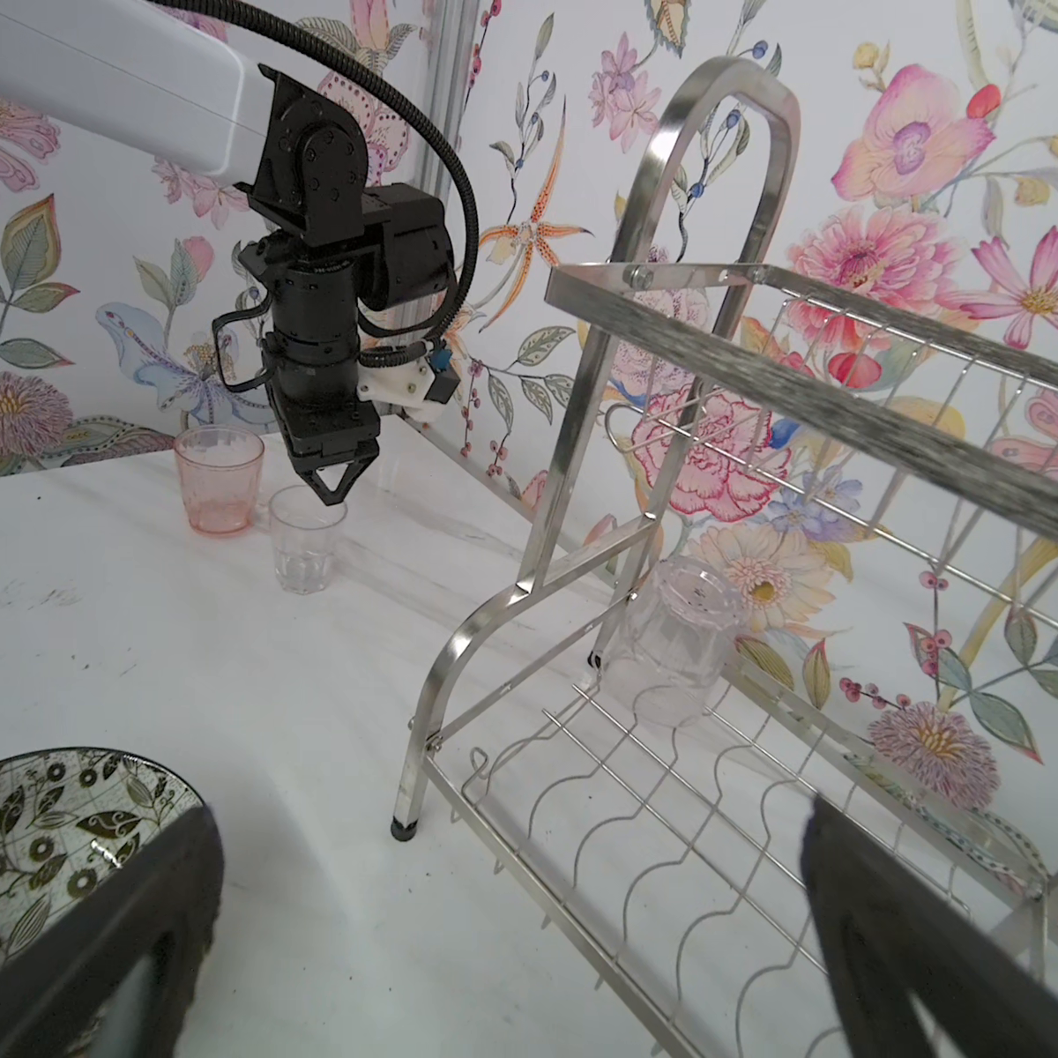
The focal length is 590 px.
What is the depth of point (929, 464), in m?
0.15
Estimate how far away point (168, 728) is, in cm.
39.1
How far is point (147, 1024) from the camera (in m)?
0.08
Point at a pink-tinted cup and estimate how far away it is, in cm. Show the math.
Location: (218, 493)
Edges: (219, 426), (219, 536)
Apparent size = 536 - 426 = 110 px
Physical size ≈ 9.8 cm
Distance = focal length · physical size / apparent size = 590 · 9.8 / 110 = 52.6 cm
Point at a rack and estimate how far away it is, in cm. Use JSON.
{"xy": [871, 406], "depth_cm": 15.6}
